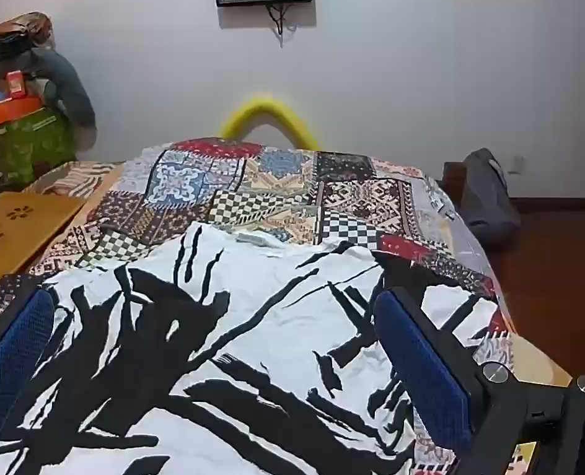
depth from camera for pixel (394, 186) 85.1 centimeters or so.
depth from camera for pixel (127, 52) 151.5 centimeters or so.
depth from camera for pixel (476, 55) 146.3 centimeters or so.
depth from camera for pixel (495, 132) 164.8 centimeters or so.
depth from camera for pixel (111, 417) 27.3 centimeters or so.
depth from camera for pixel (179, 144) 99.2 centimeters or so.
